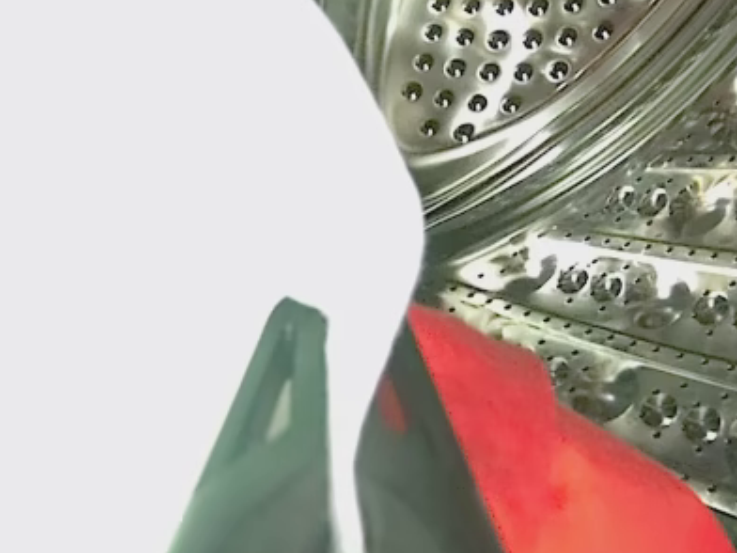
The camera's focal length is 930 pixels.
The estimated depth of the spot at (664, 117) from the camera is 36.9 cm.
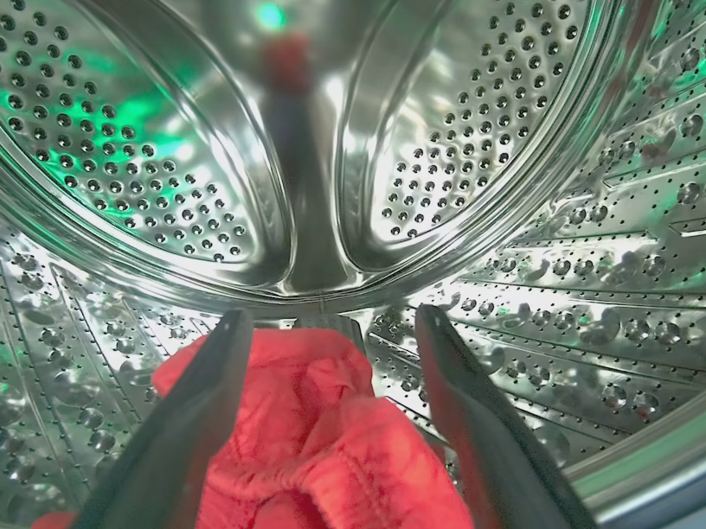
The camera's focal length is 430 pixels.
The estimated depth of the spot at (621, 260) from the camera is 27.3 cm.
